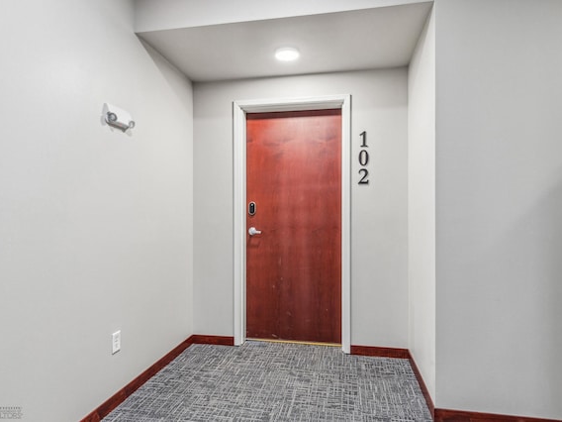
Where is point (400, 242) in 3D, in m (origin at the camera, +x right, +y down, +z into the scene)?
(0.89, 0.23, 2.63)

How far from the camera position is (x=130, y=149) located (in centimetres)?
210

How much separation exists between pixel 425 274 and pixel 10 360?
6.64ft

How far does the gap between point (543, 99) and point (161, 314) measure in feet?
8.42

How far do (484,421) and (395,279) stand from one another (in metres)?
1.03

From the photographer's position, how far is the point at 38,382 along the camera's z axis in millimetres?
1461

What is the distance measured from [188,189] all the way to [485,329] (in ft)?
7.27

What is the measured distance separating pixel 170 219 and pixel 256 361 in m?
1.19

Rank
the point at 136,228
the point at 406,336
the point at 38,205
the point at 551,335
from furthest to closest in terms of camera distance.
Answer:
the point at 406,336 → the point at 136,228 → the point at 551,335 → the point at 38,205

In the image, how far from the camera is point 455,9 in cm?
181

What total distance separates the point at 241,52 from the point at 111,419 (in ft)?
7.54

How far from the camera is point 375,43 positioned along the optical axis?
2248 mm

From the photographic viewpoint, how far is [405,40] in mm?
2217

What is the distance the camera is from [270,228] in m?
2.91

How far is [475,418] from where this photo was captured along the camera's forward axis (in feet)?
5.85

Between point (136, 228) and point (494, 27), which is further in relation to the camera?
point (136, 228)

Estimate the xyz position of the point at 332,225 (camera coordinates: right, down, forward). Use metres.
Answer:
(0.41, 0.11, 2.81)

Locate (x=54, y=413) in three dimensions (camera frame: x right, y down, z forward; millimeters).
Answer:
(-988, 884, 1541)

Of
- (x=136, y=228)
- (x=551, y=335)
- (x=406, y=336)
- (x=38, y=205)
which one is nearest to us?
(x=38, y=205)

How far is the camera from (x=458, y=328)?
181 centimetres

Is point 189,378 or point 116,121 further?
point 189,378

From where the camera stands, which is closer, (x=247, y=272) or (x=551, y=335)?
(x=551, y=335)

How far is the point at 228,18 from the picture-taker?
203 cm
